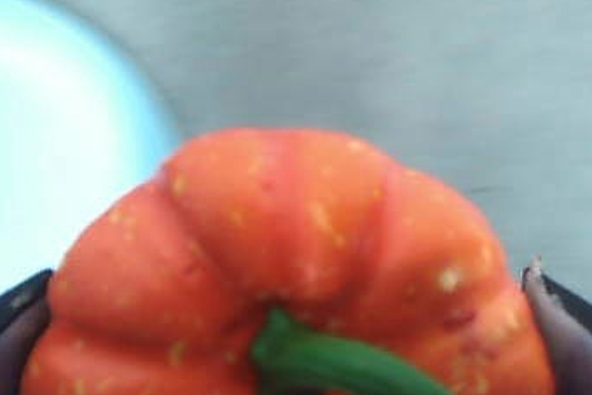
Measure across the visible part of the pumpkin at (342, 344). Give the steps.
Physical span ≈ 6.9 cm
Edges: (37, 344), (543, 344)
Span in pixels = 543 − 37 = 506 px
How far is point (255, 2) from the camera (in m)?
0.395
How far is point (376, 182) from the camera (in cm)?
10.6
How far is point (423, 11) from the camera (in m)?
0.426
